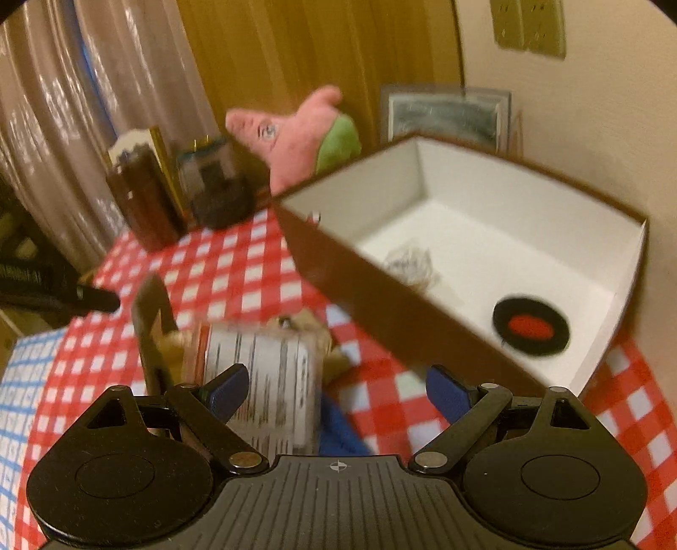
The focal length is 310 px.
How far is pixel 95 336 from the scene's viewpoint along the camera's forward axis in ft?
1.359

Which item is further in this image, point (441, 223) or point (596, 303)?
point (441, 223)

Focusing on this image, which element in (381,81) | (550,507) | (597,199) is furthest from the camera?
(381,81)

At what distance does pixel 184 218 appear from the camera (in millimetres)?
591

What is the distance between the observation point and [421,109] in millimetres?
426

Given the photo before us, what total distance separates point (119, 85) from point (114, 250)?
1059mm

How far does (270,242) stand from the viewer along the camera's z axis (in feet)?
1.584

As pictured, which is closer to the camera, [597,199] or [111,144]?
[597,199]

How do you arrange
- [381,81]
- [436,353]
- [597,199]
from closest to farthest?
[436,353]
[597,199]
[381,81]

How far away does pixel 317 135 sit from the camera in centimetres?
45.9

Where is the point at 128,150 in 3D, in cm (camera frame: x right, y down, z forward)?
(-96.2, -65.9, 111.6)

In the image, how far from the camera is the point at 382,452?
23.4 cm

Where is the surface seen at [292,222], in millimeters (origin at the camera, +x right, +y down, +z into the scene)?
(-46, -72, 313)

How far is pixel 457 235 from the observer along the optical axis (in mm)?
400

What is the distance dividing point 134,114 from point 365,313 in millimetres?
1547

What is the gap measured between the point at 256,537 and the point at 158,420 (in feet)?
0.188

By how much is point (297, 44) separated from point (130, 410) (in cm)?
59.9

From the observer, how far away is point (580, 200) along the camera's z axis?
25.2cm

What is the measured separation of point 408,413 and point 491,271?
0.200 meters

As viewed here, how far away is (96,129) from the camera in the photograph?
3.395 feet

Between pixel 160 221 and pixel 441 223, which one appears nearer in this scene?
pixel 441 223

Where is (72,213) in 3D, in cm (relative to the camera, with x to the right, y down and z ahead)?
(-158.7, -47.9, 135.6)

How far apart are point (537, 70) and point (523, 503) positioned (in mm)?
478
